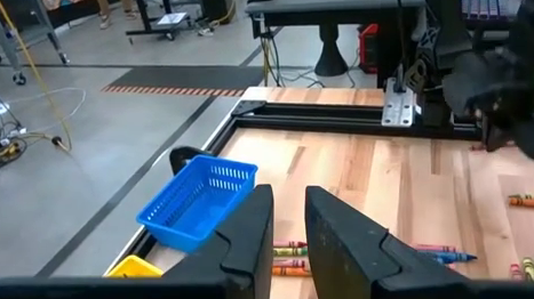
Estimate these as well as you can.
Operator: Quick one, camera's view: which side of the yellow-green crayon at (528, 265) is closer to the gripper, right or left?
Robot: Left.
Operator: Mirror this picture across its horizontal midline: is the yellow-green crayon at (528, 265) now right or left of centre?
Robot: Right.
